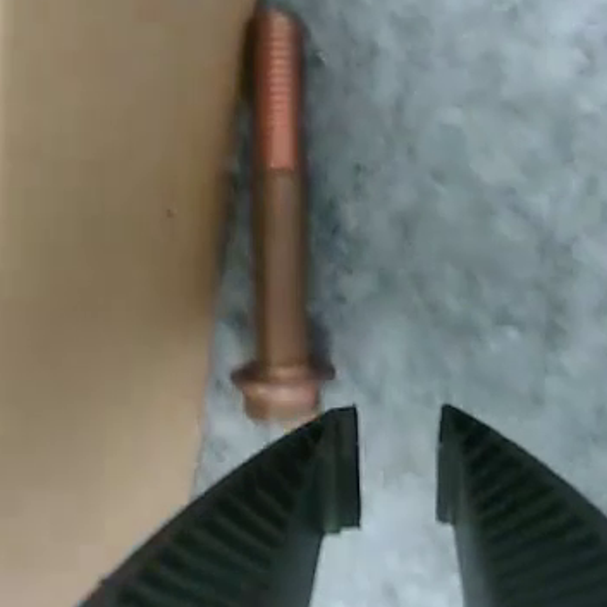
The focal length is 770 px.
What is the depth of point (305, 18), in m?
0.15
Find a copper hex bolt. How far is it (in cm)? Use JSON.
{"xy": [279, 382], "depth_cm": 14.5}
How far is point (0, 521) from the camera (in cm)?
10.9
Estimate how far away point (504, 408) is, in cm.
15.3
